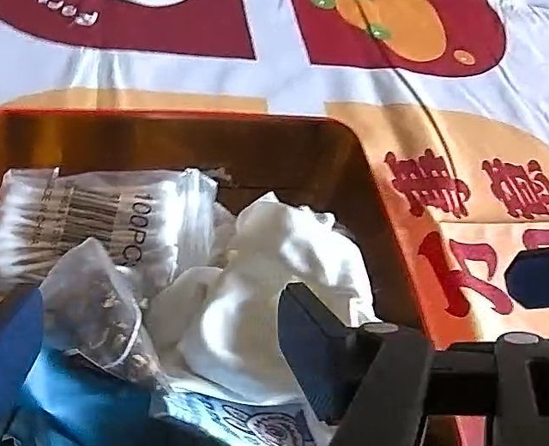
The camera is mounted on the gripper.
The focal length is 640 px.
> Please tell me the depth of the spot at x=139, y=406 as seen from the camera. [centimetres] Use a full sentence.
The estimated depth of the spot at x=139, y=406 from the camera is 19.7 cm.
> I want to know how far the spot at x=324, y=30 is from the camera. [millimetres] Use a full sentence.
The distance between the lens and the spot at x=324, y=30 is 484 mm.
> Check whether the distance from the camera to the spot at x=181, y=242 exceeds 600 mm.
No
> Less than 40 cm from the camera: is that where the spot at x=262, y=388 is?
Yes
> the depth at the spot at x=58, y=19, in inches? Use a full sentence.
From the viewpoint of this photo, the spot at x=58, y=19 is 16.6 in away.
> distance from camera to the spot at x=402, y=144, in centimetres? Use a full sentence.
The camera is separated from the spot at x=402, y=144 by 41.6 cm.
